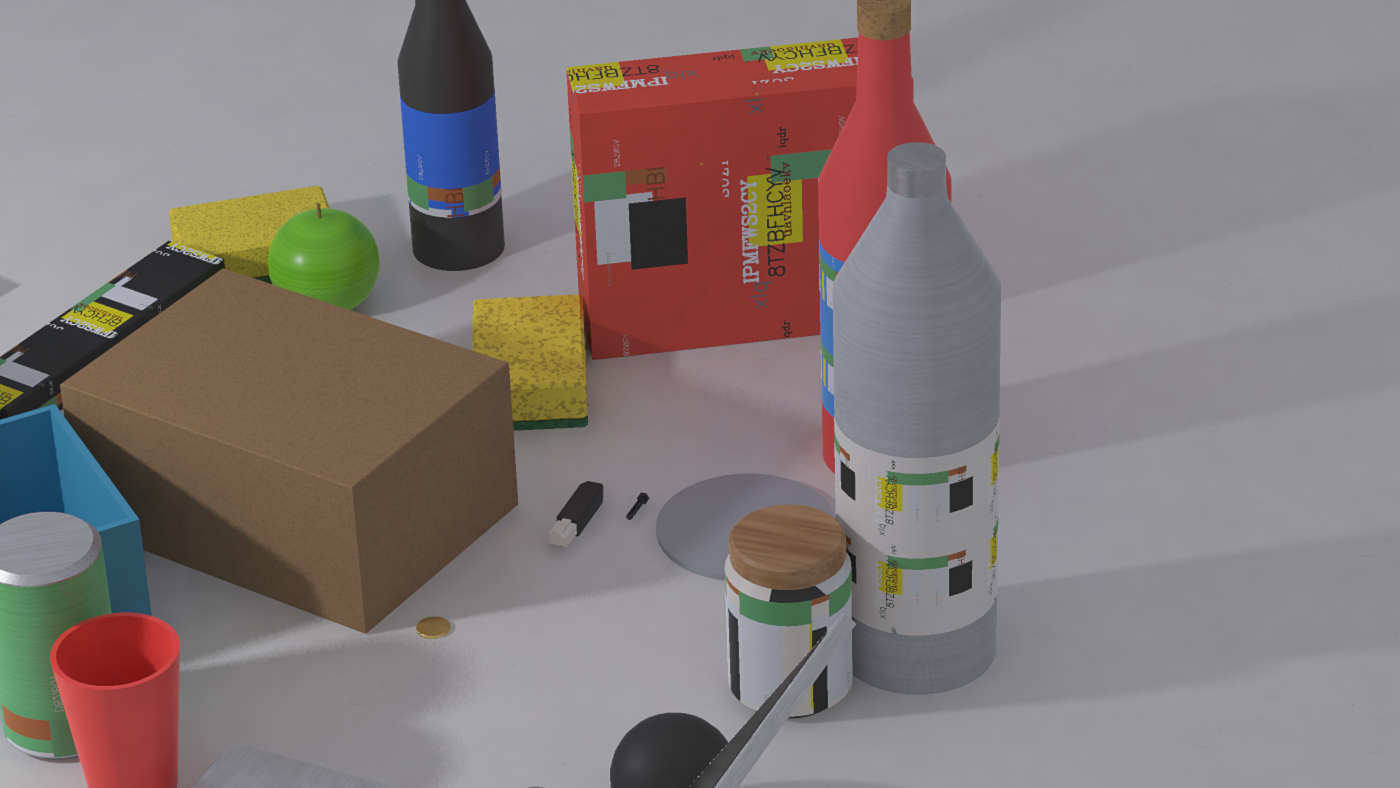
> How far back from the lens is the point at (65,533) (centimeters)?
That's 209 cm.
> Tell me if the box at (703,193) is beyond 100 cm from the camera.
yes
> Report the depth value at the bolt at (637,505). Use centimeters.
I'd estimate 231 cm.
